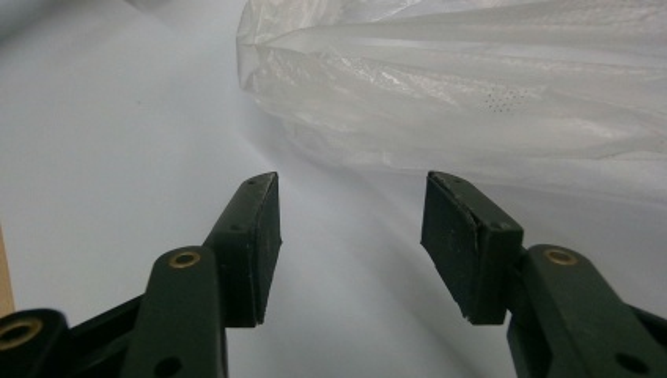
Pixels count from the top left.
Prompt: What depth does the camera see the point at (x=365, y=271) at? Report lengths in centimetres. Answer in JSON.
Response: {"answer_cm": 13.5}

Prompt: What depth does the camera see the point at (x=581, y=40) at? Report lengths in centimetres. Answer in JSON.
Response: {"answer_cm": 16.9}

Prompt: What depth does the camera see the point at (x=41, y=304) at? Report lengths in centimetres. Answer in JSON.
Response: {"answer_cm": 16.3}

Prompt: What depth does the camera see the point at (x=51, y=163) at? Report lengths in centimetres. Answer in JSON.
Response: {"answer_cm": 21.9}

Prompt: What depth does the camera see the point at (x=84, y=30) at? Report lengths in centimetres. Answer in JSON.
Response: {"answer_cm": 30.4}

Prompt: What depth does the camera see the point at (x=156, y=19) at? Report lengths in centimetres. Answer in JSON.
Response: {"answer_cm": 28.4}

